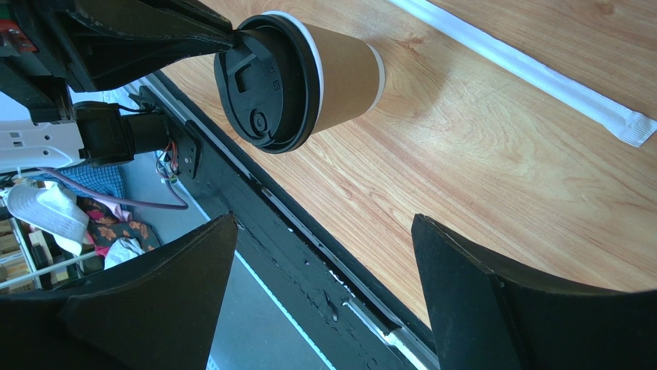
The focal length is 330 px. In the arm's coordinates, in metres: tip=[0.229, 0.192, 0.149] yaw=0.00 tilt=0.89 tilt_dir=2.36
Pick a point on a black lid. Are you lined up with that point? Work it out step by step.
Black lid: pixel (265, 71)
Going straight down, the gripper lands at: (448, 164)
Error right in the picture ≈ -0.073 m
Error up in the picture ≈ 0.066 m
Picture right, in the arm's axes = (cos(yaw), sin(yaw)) = (cos(0.00), sin(0.00)) = (1.000, 0.000)
Picture up, in the arm's axes = (-sin(yaw), cos(yaw)) = (0.000, 1.000)
Move = error right × picture right + error up × picture up = -0.073 × (1.000, 0.000) + 0.066 × (0.000, 1.000) = (-0.073, 0.066) m
New position = tip + move = (0.229, 0.192) + (-0.073, 0.066) = (0.156, 0.258) m
Length of the move = √((-0.073)² + 0.066²) = 0.098 m
Lined up (within 0.02 m)? 0.098 ≥ 0.02, so no
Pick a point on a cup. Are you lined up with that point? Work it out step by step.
Cup: pixel (300, 73)
Going straight down, the gripper lands at: (448, 164)
Error right in the picture ≈ -0.056 m
Error up in the picture ≈ 0.065 m
Picture right, in the arm's axes = (cos(yaw), sin(yaw)) = (cos(0.00), sin(0.00)) = (1.000, 0.000)
Picture up, in the arm's axes = (-sin(yaw), cos(yaw)) = (0.000, 1.000)
Move = error right × picture right + error up × picture up = -0.056 × (1.000, 0.000) + 0.065 × (0.000, 1.000) = (-0.056, 0.065) m
New position = tip + move = (0.229, 0.192) + (-0.056, 0.065) = (0.173, 0.257) m
Length of the move = √((-0.056)² + 0.065²) = 0.086 m
Lined up (within 0.02 m)? 0.086 ≥ 0.02, so no
